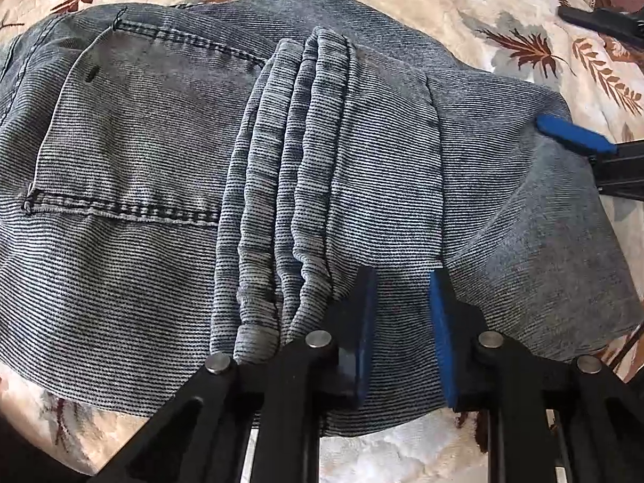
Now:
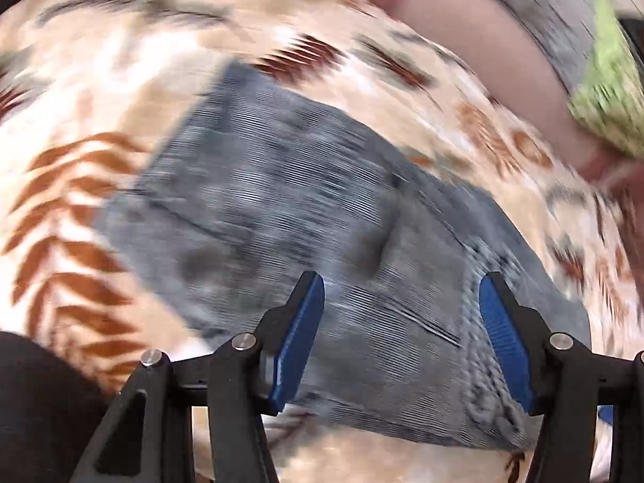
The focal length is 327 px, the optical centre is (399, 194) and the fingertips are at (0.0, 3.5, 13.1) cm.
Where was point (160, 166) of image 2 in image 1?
out of view
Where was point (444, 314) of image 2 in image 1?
[178, 179]
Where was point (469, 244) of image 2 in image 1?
[265, 50]
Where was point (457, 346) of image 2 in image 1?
[208, 227]
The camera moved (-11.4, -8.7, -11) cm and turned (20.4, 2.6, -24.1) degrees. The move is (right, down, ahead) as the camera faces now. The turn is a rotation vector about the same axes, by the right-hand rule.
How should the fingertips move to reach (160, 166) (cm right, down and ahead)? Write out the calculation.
In image 1: out of view, so can't triangulate
Depth ≈ 15.0 cm
Right of the camera ≈ -13.6 cm
Down from the camera ≈ -1.6 cm
Offset = (right, down, depth) - fingertips = (-13.6, -1.6, 15.0) - (0.0, 3.5, 13.1) = (-13.6, -5.1, 1.9) cm
Between the fingers? no
